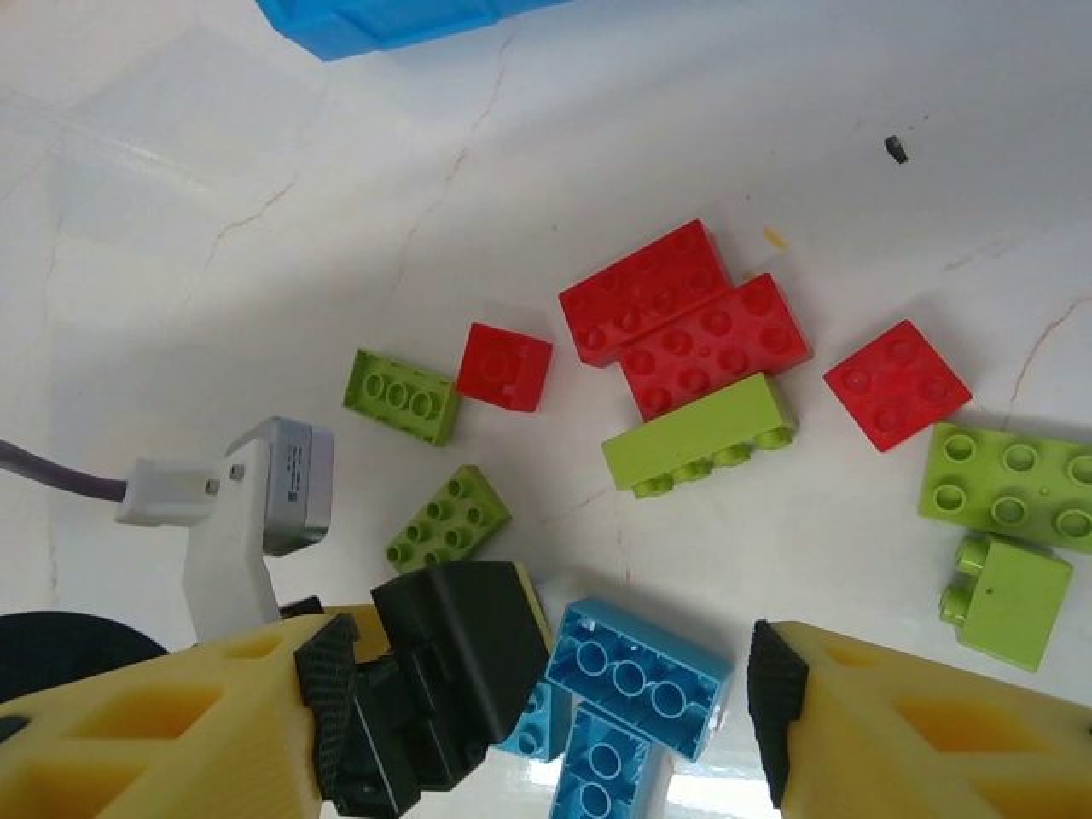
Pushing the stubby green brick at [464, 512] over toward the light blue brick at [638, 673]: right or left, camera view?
right
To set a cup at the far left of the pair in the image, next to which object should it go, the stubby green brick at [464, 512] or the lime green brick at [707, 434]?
the stubby green brick
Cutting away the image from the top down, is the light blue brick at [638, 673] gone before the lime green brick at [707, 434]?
no
